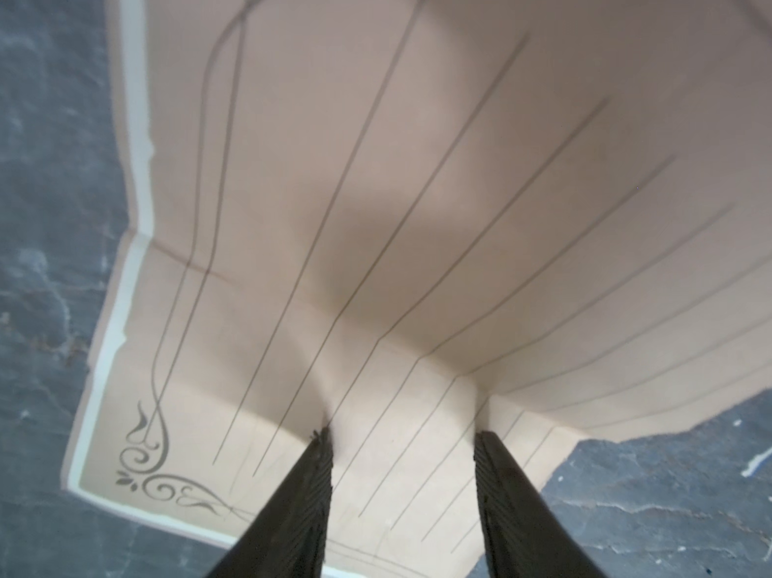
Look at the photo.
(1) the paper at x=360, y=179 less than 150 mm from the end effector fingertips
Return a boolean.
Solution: True
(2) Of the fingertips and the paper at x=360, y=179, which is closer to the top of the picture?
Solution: The paper at x=360, y=179
